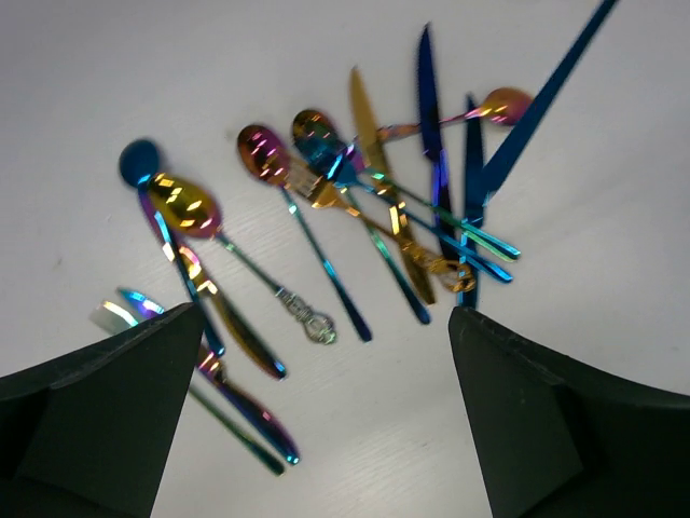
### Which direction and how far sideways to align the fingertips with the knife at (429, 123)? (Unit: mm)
81 to the right

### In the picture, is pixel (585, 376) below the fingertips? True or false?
true

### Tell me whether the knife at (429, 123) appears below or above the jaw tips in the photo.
above

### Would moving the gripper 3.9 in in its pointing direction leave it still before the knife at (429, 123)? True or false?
true

